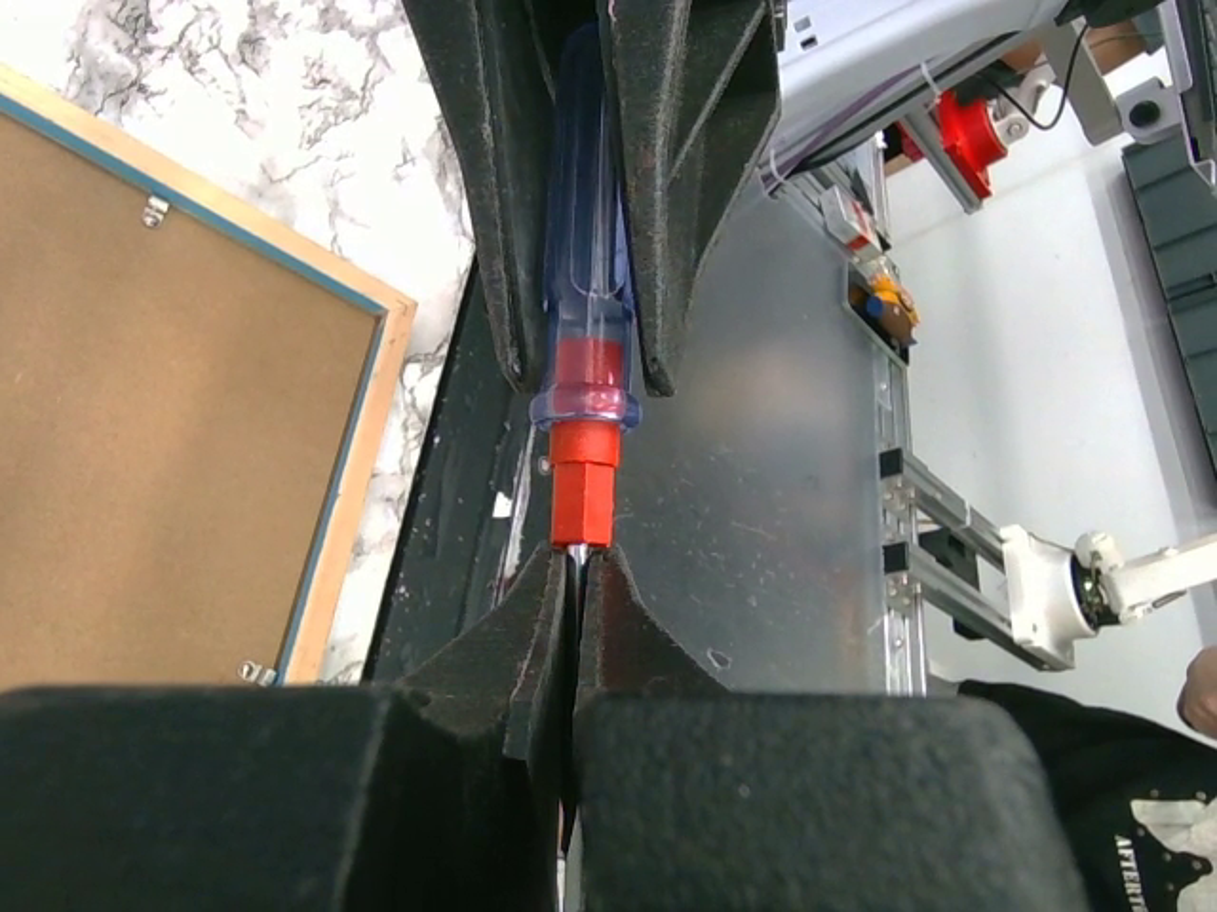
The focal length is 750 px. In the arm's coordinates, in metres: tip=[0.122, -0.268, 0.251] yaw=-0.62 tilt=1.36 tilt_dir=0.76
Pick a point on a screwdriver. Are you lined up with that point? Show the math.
Screwdriver: pixel (584, 407)
Going straight down, the gripper lands at: (222, 678)
Offset right in the image: about -0.018 m, ignoring height (the point only appears right of the landing spot because of the viewpoint)
Offset up in the image: about 0.019 m
Image right, in the arm's axes = (cos(yaw), sin(yaw)) = (cos(-0.62), sin(-0.62)) = (0.814, -0.581)
Image up, in the arm's axes = (-sin(yaw), cos(yaw)) = (0.581, 0.814)
Move = offset right * image right + offset up * image up = -0.018 * (0.814, -0.581) + 0.019 * (0.581, 0.814) = (-0.004, 0.026) m
Goal = tip + move = (0.122, -0.268) + (-0.004, 0.026) = (0.118, -0.242) m
Length of the move = sqrt((-0.004)^2 + 0.026^2) = 0.026 m
Lined up (within 0.02 m)? 0.026 >= 0.02, so no
